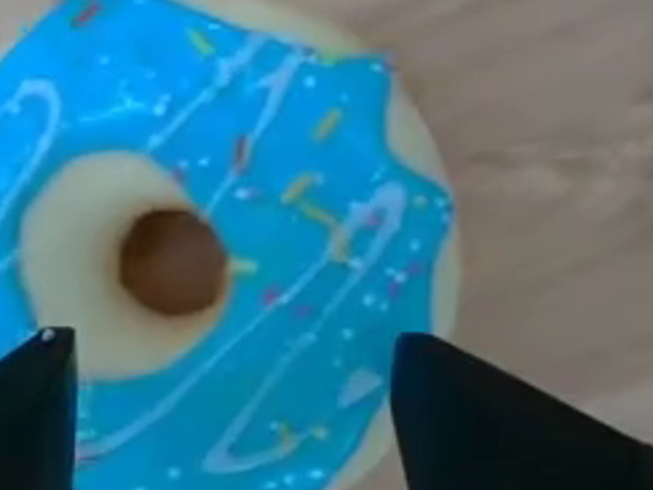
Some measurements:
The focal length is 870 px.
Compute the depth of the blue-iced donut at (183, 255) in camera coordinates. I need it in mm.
~131 millimeters

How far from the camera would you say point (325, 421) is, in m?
~0.124 meters

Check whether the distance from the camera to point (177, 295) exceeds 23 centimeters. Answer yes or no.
No

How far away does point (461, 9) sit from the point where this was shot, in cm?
~15.1 centimeters

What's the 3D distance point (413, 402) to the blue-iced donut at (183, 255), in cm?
~4.5 centimeters

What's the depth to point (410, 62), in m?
~0.152 meters

